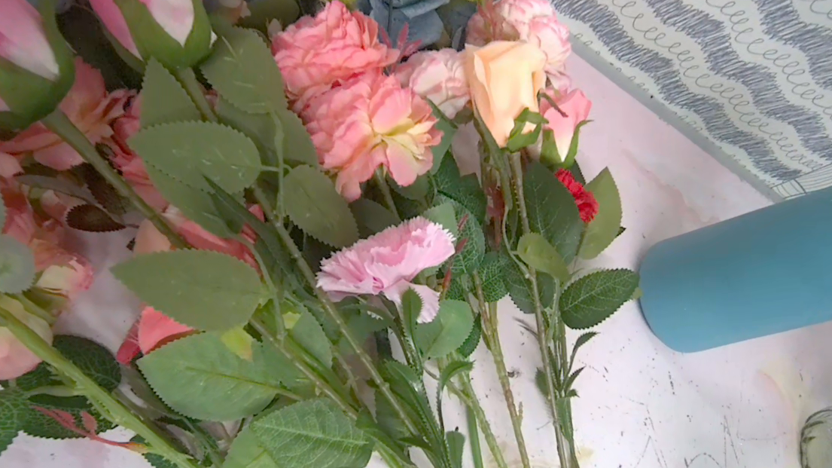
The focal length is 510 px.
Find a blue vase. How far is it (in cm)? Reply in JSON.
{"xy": [812, 259], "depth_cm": 33.5}
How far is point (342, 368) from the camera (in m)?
0.273
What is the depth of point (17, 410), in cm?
18.9
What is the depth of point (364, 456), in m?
0.264
